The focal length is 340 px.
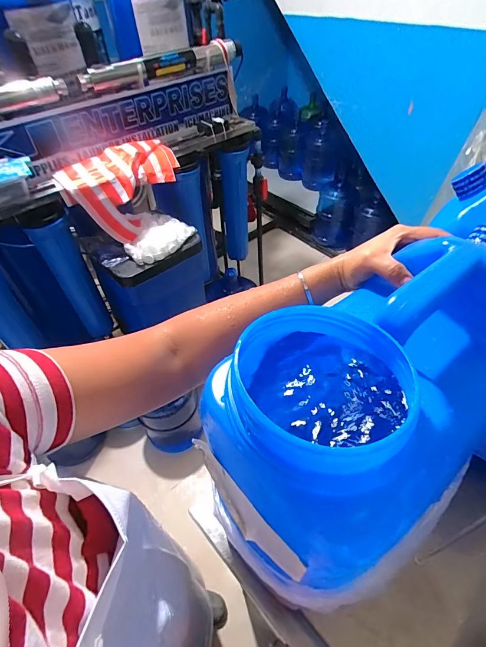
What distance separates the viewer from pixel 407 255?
341 mm

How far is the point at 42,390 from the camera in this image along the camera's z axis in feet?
0.882

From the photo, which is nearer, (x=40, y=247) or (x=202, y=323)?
(x=202, y=323)

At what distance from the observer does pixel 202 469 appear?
143.4 cm

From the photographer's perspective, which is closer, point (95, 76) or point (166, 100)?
point (95, 76)

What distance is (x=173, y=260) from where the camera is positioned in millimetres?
1175

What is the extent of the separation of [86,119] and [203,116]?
44.3 cm

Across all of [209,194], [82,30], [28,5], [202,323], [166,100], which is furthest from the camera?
[209,194]

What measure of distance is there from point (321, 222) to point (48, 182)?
2.028 m

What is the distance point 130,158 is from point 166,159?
0.114m

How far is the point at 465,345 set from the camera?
309 millimetres

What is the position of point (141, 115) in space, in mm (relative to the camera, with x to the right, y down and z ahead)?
(-357, -730, 1201)

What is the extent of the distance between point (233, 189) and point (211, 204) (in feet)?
0.886

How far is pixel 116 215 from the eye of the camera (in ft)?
3.530

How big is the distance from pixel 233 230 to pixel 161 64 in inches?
35.38

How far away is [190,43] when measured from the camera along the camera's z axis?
126.2 centimetres

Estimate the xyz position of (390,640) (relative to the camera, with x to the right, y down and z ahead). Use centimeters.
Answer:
(18.2, 39.1, 42.1)

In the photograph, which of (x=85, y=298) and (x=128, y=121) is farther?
(x=85, y=298)

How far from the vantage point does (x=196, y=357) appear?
14.65 inches

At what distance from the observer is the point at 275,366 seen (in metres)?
0.261

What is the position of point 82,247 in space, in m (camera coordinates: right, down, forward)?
(-0.534, -0.254, 1.136)

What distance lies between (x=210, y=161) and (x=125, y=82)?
47.6cm

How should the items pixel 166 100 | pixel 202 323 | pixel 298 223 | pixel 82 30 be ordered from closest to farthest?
pixel 202 323, pixel 82 30, pixel 166 100, pixel 298 223
